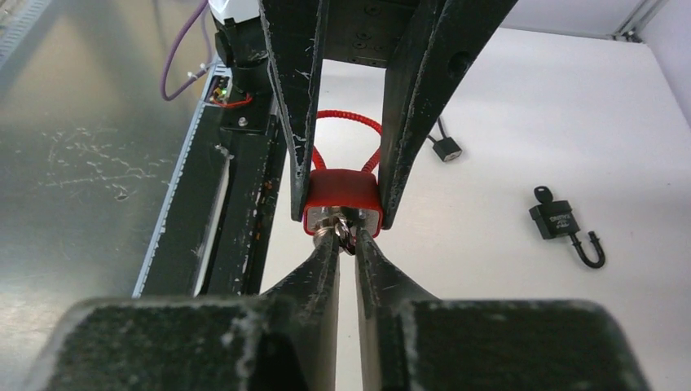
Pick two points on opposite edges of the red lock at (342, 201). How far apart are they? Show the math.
Actual size ≈ 3.1 cm
Edge pixels: (307, 201), (380, 203)
Size in pixels = sqrt((380 - 307)^2 + (203 - 201)^2) = 73 px
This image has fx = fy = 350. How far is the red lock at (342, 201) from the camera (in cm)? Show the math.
Distance from the camera = focal length * actual size / size in pixels = 350 * 3.1 / 73 = 14.9 cm
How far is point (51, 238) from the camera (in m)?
0.450
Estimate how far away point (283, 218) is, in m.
0.491
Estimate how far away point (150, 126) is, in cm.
54.4
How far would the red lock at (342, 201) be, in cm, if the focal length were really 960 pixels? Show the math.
Distance from the camera = focal length * actual size / size in pixels = 960 * 3.1 / 73 = 40.8 cm
